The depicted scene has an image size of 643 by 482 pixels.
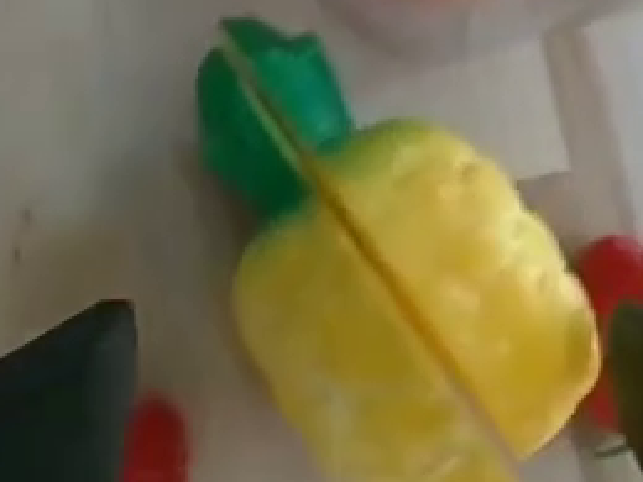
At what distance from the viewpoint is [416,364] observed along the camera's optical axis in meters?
0.11

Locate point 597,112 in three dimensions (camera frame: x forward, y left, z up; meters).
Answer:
(0.158, -0.054, 0.025)

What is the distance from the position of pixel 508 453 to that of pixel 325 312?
0.03m

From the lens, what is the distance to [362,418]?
11.2 centimetres

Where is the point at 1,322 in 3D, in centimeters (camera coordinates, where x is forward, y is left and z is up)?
(13.3, 5.3, -1.3)

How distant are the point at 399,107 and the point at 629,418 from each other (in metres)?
0.07

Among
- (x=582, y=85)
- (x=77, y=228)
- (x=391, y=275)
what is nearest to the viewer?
(x=391, y=275)

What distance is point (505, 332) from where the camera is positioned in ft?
0.35

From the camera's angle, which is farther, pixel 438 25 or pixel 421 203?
pixel 438 25

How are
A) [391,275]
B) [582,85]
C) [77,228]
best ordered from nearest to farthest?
[391,275] < [77,228] < [582,85]

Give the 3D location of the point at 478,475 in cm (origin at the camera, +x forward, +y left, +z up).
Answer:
(11.3, -2.2, -3.2)

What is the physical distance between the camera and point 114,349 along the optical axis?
0.306ft

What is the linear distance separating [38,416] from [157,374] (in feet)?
0.21

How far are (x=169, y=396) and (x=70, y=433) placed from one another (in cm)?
5.9

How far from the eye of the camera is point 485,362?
107 millimetres

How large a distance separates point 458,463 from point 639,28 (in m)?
0.10

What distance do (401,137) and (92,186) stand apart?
55mm

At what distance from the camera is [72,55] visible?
0.14 meters

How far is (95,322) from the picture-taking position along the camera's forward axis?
97mm

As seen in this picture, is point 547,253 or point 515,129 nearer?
point 547,253

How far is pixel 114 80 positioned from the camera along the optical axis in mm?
137

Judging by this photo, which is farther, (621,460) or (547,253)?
(621,460)

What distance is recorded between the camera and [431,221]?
108 mm
